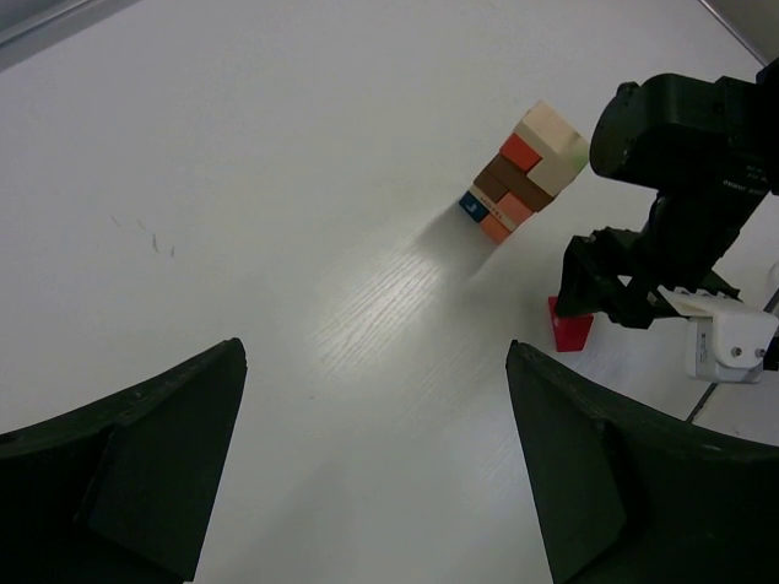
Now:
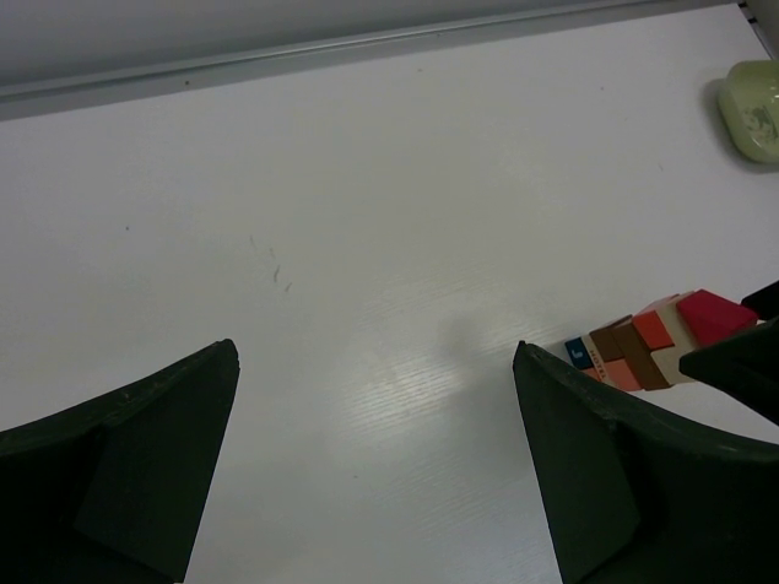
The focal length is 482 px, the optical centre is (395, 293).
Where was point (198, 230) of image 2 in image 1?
[52, 231]
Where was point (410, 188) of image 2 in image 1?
[255, 110]
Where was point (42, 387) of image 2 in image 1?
out of view
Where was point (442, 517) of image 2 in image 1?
[404, 398]
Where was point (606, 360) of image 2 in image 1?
[496, 200]
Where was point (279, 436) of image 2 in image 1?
hidden
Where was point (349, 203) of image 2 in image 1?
[199, 147]
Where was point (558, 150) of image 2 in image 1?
[388, 21]
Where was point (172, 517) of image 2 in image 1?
on the gripper
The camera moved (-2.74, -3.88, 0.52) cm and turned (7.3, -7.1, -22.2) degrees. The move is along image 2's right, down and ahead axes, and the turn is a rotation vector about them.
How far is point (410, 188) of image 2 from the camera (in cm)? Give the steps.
Match in image 1: (255, 110)
Lens distortion: small
Without the rotation = (255, 110) rotated by (-7.3, 7.1, 22.2) degrees = (384, 153)
Disparity in y = 153 − 188 = -35 px
Pixels from centre = 153 − 293 = -140 px
Depth = (focal length × move down − pixels from centre × move ahead) / disparity = (482 × (-3.88) − (-140) × 0.52) / (-35) = (-1870.16 − (-72.8)) / (-35) = -1797.36 / (-35) = 51.4 cm
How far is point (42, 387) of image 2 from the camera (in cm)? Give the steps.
Match in image 1: out of view, so can't triangulate
Estimated depth ≈ 38.8 cm
